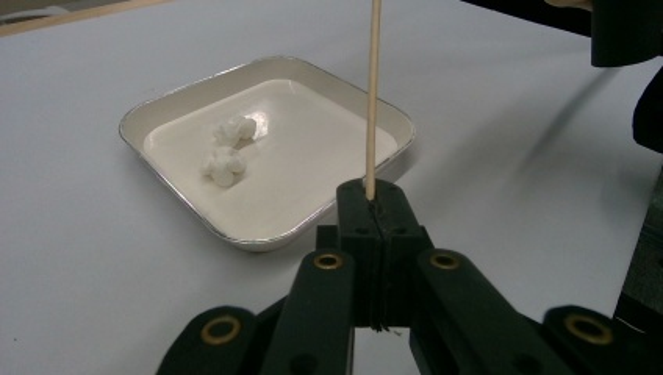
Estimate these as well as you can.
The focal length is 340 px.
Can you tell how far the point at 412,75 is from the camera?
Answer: It's about 31.5 cm away.
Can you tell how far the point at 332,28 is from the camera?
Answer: It's about 38.1 cm away.
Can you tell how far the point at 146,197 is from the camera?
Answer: It's about 19.5 cm away.
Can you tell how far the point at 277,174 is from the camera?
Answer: It's about 21.1 cm away.
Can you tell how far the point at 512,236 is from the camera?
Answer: It's about 19.0 cm away.
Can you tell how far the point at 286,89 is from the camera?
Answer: It's about 28.0 cm away.
